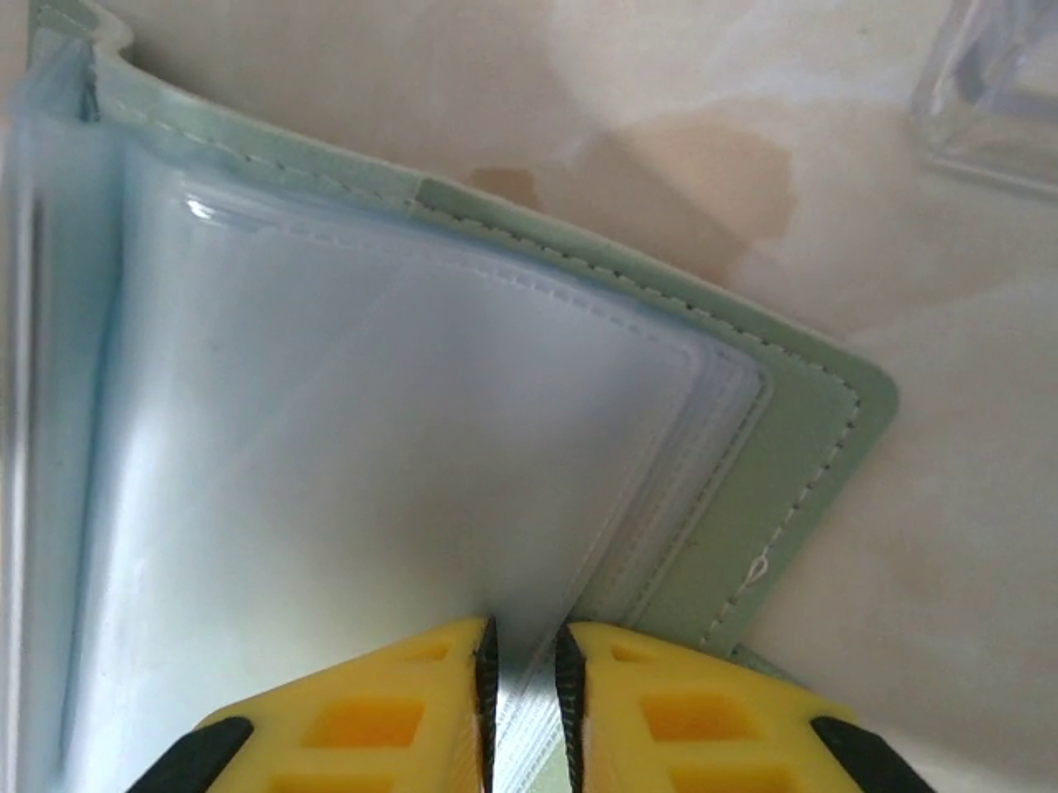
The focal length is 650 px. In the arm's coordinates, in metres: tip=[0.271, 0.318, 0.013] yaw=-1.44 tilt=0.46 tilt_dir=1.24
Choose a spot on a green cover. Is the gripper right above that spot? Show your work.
Green cover: pixel (829, 408)
Going straight down, the gripper lands at: (535, 647)
Error right in the image ≈ 0.035 m
Error up in the image ≈ 0.039 m
Image right, in the arm's axes = (cos(yaw), sin(yaw)) = (cos(-1.44), sin(-1.44)) = (0.130, -0.991)
Image up, in the arm's axes = (-sin(yaw), cos(yaw)) = (0.991, 0.130)
Move = error right × image right + error up × image up = 0.035 × (0.130, -0.991) + 0.039 × (0.991, 0.130) = (0.043, -0.030) m
Target = tip + move = (0.271, 0.318) + (0.043, -0.030) = (0.314, 0.288) m
Distance to move = √(0.043² + (-0.030)²) = 0.052 m
Lined up (within 0.02 m)? 0.052 ≥ 0.02, so no
